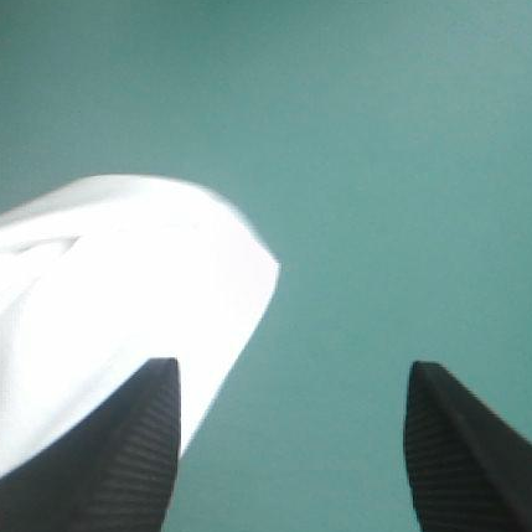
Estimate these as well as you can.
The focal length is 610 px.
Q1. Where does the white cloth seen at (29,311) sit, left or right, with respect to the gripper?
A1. Left for the white cloth seen at (29,311).

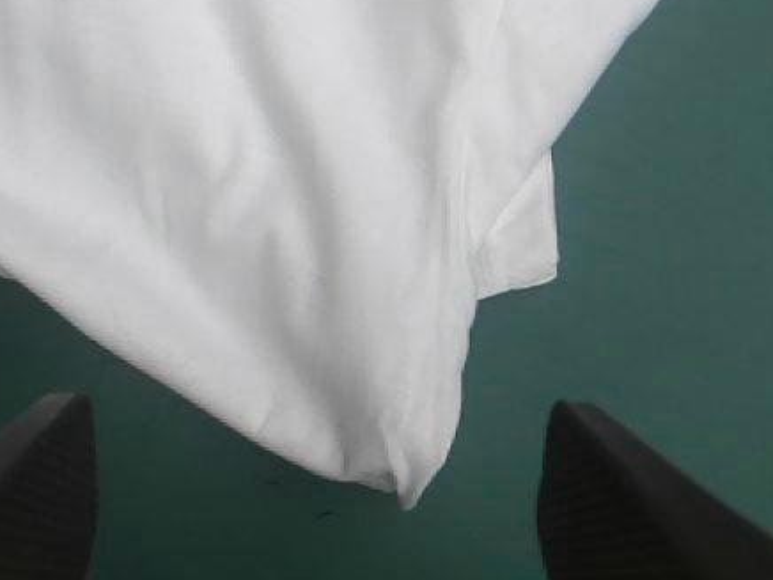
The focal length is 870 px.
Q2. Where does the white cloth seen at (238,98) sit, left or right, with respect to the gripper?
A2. Left for the white cloth seen at (238,98).

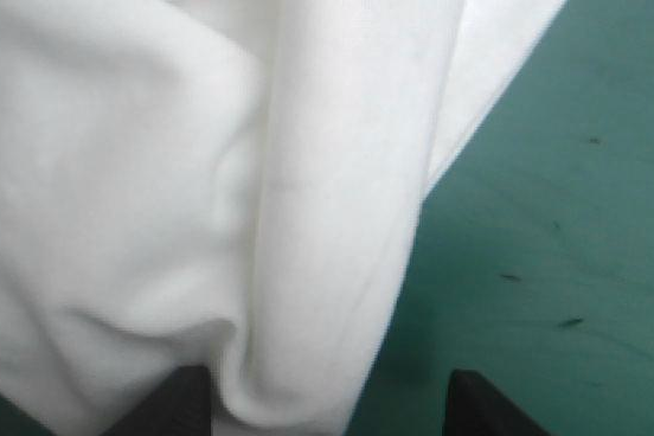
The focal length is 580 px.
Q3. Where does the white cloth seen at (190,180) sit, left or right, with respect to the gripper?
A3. Left for the white cloth seen at (190,180).

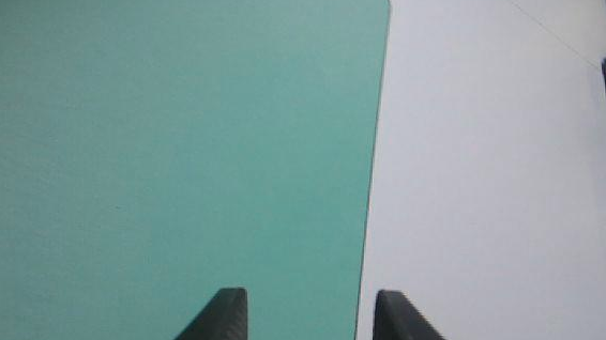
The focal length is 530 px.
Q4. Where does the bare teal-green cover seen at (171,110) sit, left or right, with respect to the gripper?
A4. Left for the bare teal-green cover seen at (171,110).

